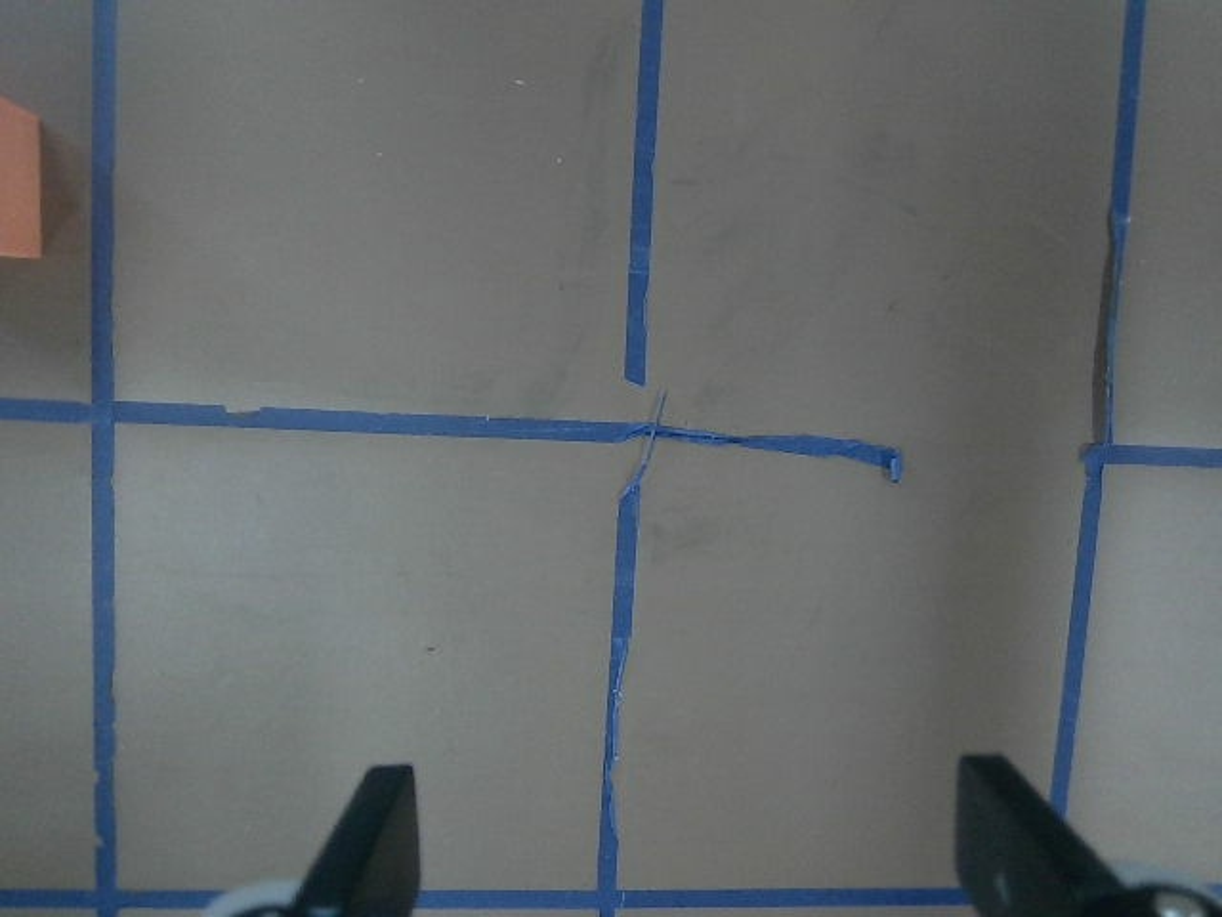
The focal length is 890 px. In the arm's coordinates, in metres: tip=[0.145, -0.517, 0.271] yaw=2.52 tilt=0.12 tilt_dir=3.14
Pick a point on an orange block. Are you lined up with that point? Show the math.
Orange block: at (20, 125)
Spot straight below the gripper: (591, 559)
Error right in the image ≈ -0.244 m
Error up in the image ≈ 0.199 m
Image right, in the arm's axes = (cos(yaw), sin(yaw)) = (cos(2.52), sin(2.52)) = (-0.813, 0.582)
Image up, in the arm's axes = (-sin(yaw), cos(yaw)) = (-0.582, -0.813)
Move = error right * image right + error up * image up = -0.244 * (-0.813, 0.582) + 0.199 * (-0.582, -0.813) = (0.083, -0.304) m
Target = tip + move = (0.145, -0.517) + (0.083, -0.304) = (0.228, -0.821) m
Length of the move = sqrt(0.083^2 + (-0.304)^2) = 0.315 m
Lined up (within 0.02 m)? 0.315 >= 0.02, so no
